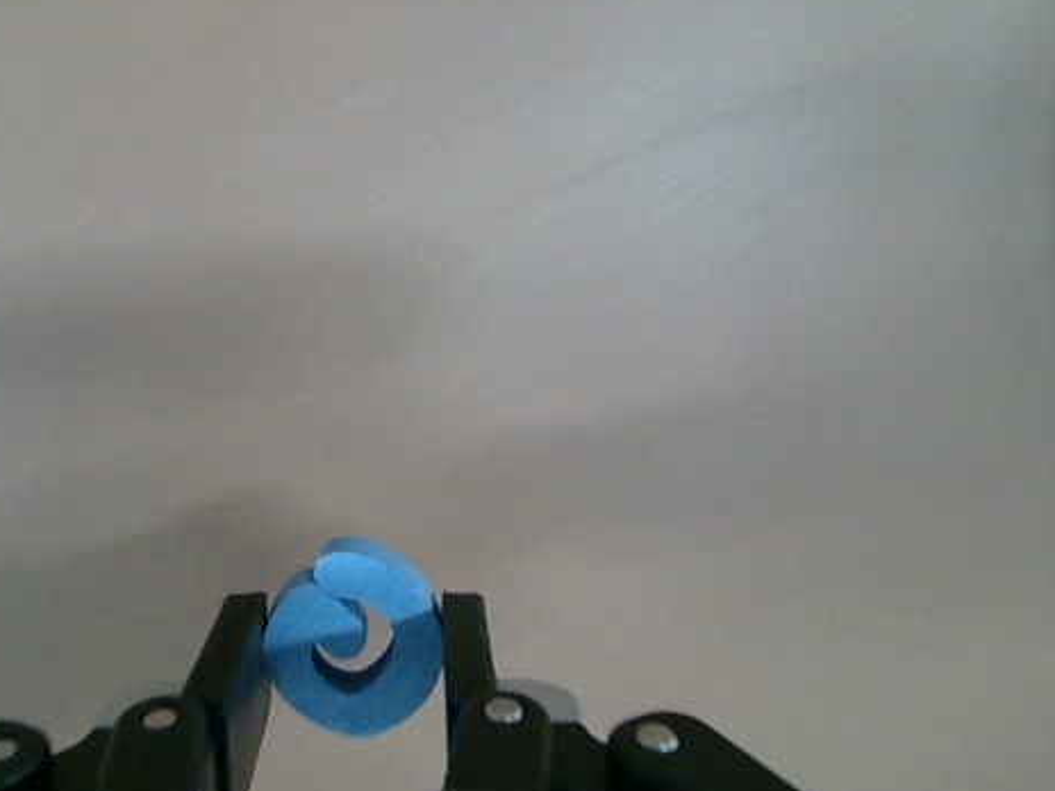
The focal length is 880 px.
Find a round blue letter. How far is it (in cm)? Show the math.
Position in the image: (353, 648)
Opposite edges: (292, 706), (421, 577)
Span in pixels = √((421 - 292)² + (706 - 577)²) = 182 px
Physical span ≈ 3.1 cm
Depth = focal length · physical span / span in pixels = 880 · 3.1 / 182 = 15.0 cm
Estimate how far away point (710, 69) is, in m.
0.224
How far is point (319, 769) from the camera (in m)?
0.231
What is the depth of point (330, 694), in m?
0.149
